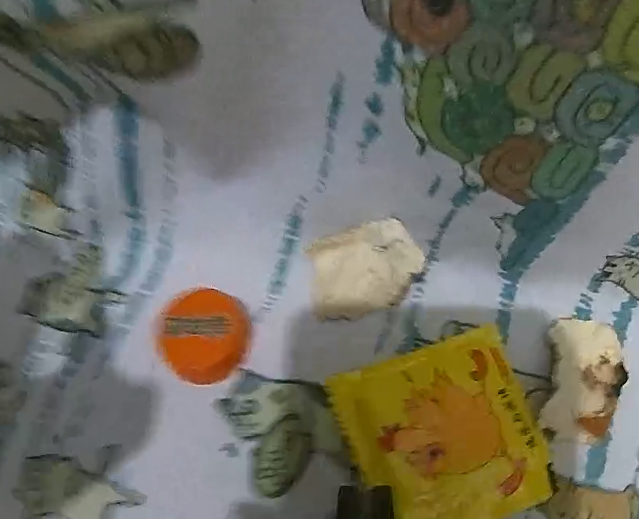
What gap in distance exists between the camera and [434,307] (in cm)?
14.0

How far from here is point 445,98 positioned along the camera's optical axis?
3.84 inches

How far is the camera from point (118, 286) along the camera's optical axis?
16.2 cm

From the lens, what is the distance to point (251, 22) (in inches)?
3.46

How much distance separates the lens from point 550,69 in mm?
81

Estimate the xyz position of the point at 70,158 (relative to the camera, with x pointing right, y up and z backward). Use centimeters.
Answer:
(-8.1, 3.7, -14.3)

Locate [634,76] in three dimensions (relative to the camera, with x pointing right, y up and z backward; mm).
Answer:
(56, 38, -73)

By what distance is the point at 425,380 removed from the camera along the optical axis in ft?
0.39

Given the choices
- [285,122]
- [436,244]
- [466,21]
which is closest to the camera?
[466,21]

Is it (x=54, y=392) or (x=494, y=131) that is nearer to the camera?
(x=494, y=131)

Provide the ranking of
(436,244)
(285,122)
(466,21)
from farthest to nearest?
(436,244), (285,122), (466,21)

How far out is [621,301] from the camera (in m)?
0.13

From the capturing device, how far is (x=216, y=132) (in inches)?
4.85

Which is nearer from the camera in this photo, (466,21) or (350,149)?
(466,21)

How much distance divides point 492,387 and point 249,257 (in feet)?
0.27

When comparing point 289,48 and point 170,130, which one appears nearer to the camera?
point 289,48

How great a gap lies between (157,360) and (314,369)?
0.05 metres

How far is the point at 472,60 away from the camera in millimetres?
88

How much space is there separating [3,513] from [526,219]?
185 millimetres

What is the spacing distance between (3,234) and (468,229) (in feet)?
0.56

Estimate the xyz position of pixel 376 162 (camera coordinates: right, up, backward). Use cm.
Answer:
(1.4, 2.5, -12.1)

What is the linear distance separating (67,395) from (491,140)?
146 millimetres

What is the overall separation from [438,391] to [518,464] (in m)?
0.03
